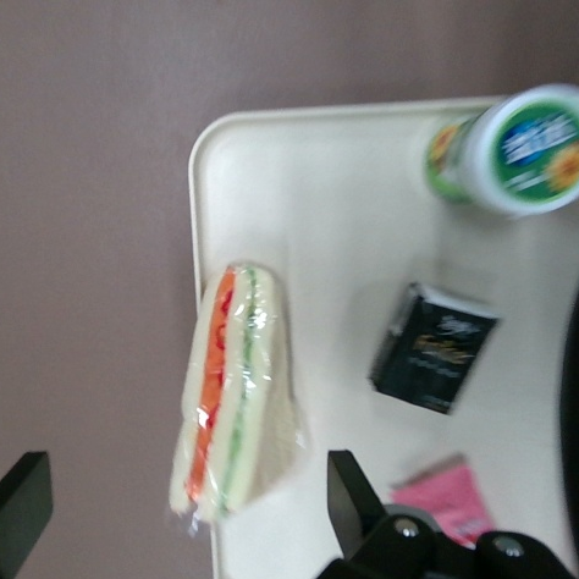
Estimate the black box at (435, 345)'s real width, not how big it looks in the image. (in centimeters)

Close to 5.3 centimeters.

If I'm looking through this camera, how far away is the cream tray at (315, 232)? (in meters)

0.307 meters.

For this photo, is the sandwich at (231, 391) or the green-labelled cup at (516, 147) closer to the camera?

The nearer one is the green-labelled cup.

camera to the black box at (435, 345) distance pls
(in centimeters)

Somewhere near 29.0 centimeters.

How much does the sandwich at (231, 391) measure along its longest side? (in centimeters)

It comes to about 15.8 centimeters.

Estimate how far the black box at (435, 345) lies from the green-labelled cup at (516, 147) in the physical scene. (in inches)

Close to 5.0 inches.

